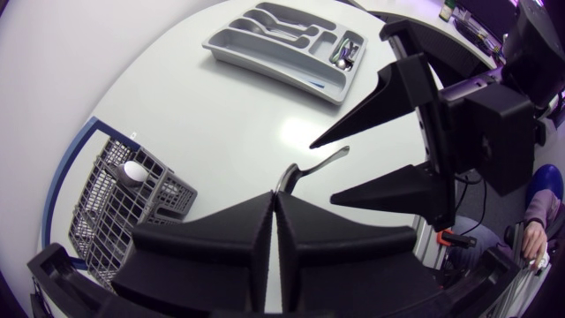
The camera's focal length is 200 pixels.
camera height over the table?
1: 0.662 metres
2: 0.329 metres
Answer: 2: 0.329 metres
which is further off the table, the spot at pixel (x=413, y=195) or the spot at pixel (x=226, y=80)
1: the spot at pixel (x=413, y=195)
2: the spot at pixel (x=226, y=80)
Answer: 1: the spot at pixel (x=413, y=195)
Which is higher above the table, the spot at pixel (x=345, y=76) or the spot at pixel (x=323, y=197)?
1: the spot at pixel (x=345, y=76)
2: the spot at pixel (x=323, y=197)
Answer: 1: the spot at pixel (x=345, y=76)
